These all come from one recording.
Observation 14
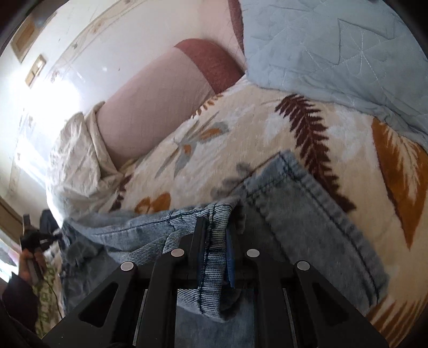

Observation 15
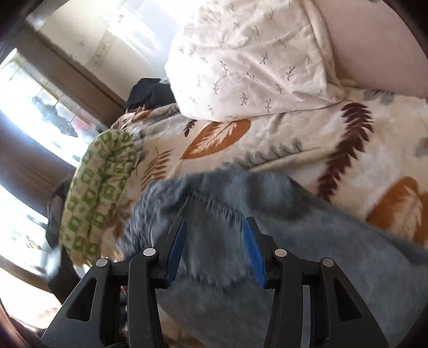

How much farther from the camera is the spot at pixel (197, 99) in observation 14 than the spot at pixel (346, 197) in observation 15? 9.8 inches.
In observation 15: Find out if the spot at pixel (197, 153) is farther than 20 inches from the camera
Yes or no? No.
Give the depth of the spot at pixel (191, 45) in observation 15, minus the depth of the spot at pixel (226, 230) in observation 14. 7.0 inches.
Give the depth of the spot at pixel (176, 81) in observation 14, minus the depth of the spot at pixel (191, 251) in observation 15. 6.9 inches.
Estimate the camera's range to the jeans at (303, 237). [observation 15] 5.4 inches.
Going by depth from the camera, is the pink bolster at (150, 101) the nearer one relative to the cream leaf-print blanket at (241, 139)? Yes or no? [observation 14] No.
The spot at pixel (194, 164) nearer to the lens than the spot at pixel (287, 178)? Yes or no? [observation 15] No.
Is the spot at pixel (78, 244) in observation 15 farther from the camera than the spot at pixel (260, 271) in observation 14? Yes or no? Yes.
